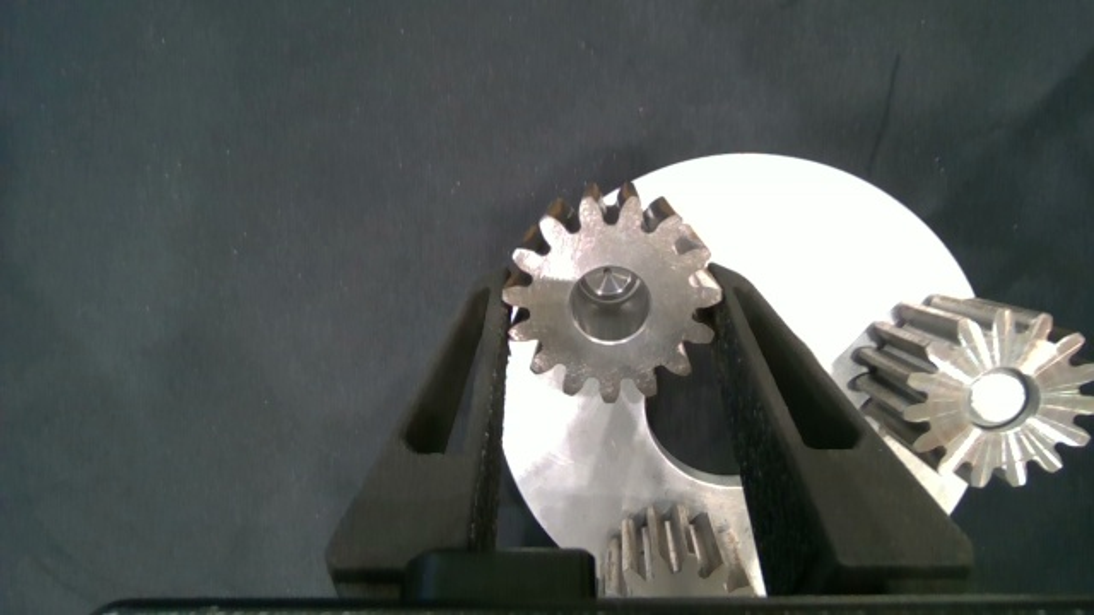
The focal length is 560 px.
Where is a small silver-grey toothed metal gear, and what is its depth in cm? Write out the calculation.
Position in the image: (670, 557)
Opposite edges: (606, 552), (735, 549)
Apparent size = sqrt((735 - 606)**2 + (552 - 549)**2) = 129 px
True size ~ 3.5 cm
Distance from the camera = focal length * true size / apparent size = 560 * 3.5 / 129 = 15.2 cm
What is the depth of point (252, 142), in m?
0.163
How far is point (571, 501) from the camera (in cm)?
16.4
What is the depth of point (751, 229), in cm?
14.8
